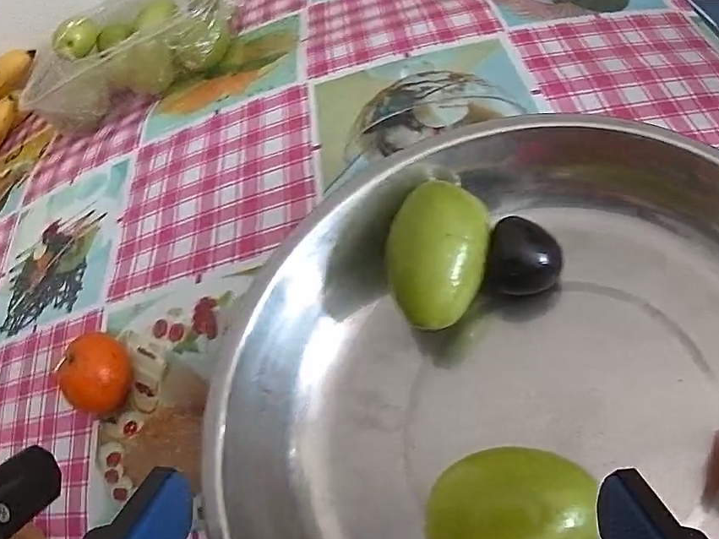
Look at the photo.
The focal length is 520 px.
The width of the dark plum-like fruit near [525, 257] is 27 mm.
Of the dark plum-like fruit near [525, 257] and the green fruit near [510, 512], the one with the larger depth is the dark plum-like fruit.
